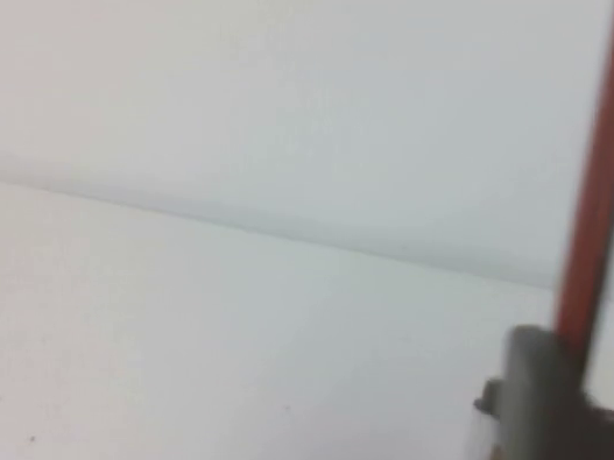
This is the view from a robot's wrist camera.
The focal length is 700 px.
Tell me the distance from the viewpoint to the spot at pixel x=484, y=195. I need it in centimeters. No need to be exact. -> Approximately 44 centimeters
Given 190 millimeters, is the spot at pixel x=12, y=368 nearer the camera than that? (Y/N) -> N
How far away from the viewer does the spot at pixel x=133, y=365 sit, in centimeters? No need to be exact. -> Approximately 41 centimeters
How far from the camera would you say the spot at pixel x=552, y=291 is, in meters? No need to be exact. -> Approximately 0.44 meters
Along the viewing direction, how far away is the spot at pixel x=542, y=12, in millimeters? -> Approximately 362 millimeters
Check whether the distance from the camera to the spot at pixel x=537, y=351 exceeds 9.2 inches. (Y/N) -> N
